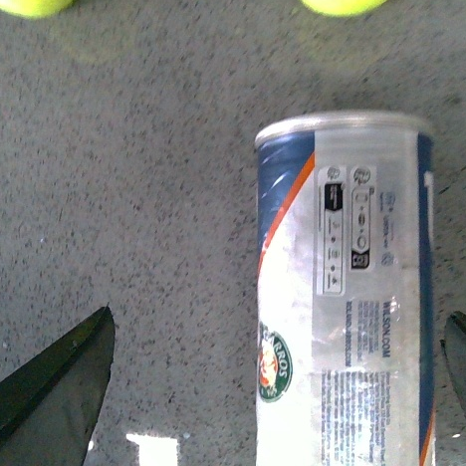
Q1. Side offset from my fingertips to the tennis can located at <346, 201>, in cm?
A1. About 3.0 cm to the right, I think.

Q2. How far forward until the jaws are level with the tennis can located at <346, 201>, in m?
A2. 0.052 m in the pointing direction.

